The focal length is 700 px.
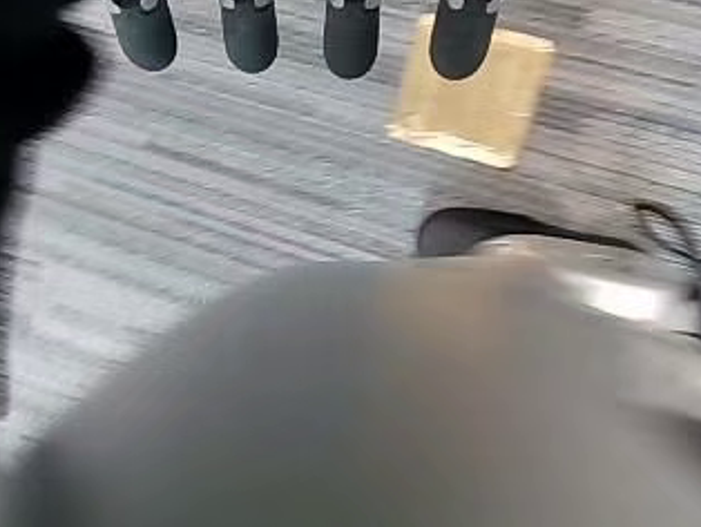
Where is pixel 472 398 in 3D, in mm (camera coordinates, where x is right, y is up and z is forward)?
(20, -23, 122)

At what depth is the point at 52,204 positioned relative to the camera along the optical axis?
668mm

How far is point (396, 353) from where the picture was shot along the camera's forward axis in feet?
0.421

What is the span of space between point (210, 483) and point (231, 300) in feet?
0.164

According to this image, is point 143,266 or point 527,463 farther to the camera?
point 143,266

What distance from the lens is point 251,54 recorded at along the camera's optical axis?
17.8 cm

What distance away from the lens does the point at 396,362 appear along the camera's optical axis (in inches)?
4.98

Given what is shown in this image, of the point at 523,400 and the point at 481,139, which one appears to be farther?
the point at 481,139

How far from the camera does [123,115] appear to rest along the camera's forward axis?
0.638 m

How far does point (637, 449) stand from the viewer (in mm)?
124

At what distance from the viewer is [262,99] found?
60.7 cm

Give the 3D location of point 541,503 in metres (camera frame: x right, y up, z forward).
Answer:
(0.028, -0.035, 0.107)

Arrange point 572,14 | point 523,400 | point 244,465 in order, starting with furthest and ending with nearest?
point 572,14 > point 523,400 > point 244,465

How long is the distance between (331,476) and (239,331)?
0.036 metres

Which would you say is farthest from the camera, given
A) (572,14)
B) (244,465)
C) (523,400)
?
(572,14)

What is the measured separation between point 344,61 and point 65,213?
1.825 feet

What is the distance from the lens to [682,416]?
153 mm

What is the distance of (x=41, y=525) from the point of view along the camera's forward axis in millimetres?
88

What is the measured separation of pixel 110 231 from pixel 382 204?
266 millimetres

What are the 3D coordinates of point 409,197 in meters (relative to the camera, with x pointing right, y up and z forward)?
(0.049, 0.056, 0.592)

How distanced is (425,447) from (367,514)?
16 mm

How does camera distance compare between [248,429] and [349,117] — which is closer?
[248,429]
